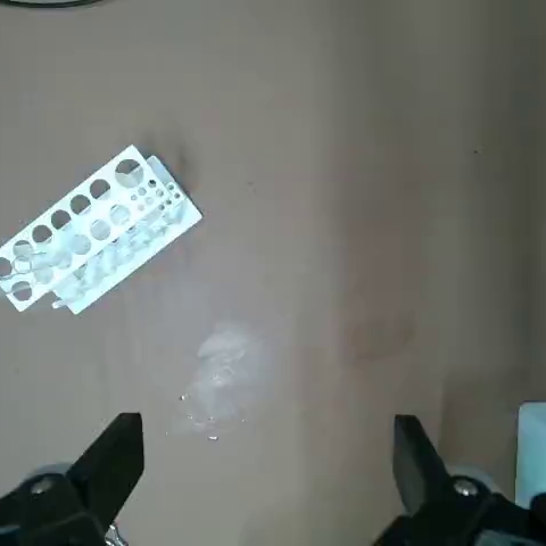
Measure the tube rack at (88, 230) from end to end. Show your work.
Real span ≈ 23.9 cm
Opposite edges: (12, 302), (172, 177)
Span in pixels = √((172 − 12)² + (302 − 177)²) = 203 px
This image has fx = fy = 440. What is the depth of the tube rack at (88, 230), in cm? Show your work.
Depth = focal length × real span / span in pixels = 440 × 23.9 / 203 = 51.8 cm
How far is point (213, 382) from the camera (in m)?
0.618
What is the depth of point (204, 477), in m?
0.639
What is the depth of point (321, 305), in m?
0.604
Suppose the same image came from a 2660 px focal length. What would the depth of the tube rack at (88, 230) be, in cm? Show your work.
Depth = focal length × real span / span in pixels = 2660 × 23.9 / 203 = 313.2 cm
